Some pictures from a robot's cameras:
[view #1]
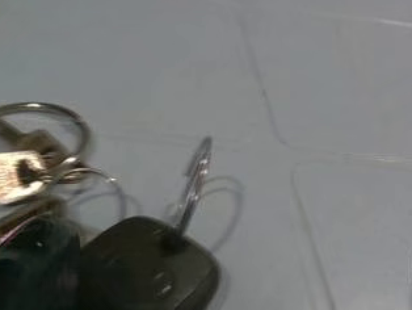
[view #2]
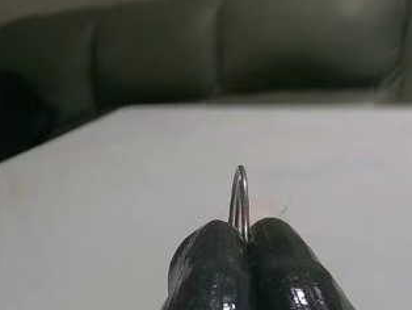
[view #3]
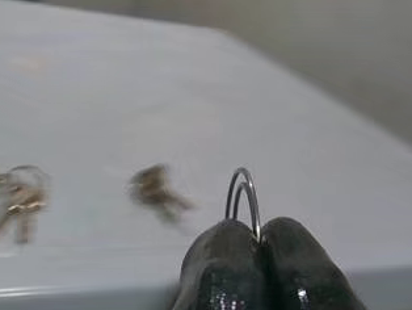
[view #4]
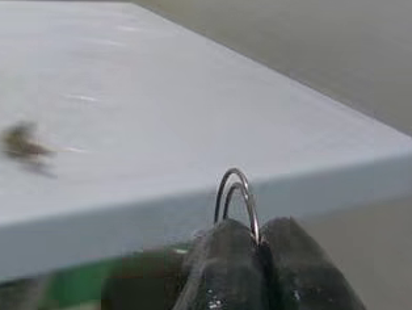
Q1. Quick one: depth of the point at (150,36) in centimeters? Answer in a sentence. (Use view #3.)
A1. I'd say 85.7 cm.

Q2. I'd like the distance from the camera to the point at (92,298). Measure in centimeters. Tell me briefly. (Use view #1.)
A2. 11.0 cm.

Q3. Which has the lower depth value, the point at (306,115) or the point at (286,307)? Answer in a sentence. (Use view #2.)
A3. The point at (286,307) is closer.

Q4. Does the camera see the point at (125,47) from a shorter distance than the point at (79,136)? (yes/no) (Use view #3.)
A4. no

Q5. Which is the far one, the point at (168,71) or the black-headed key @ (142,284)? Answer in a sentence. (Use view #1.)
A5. The point at (168,71) is the more distant one.

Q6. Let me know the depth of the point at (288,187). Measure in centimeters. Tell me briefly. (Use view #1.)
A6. Approximately 15.6 cm.

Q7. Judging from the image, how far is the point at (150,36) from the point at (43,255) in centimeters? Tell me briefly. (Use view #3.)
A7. Roughly 63.5 cm in a straight line.

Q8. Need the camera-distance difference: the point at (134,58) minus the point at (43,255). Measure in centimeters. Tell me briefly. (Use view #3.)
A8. By about 48.4 cm.

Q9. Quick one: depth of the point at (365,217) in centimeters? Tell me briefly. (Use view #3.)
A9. 39.1 cm from the camera.

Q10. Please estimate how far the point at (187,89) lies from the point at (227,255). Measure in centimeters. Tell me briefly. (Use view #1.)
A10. 7.4 cm

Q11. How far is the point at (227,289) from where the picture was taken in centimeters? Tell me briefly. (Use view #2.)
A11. About 6.9 cm.

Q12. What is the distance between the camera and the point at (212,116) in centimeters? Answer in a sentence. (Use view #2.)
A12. The depth is 80.6 cm.

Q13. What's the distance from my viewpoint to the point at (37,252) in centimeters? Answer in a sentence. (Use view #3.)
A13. The camera is 26.8 cm from the point at (37,252).

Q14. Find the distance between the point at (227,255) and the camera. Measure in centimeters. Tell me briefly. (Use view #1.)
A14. Somewhere near 13.3 cm.

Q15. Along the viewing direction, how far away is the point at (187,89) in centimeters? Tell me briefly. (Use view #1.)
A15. 18.8 cm from the camera.

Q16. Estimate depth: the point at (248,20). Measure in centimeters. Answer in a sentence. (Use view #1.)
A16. That's 23.7 cm.

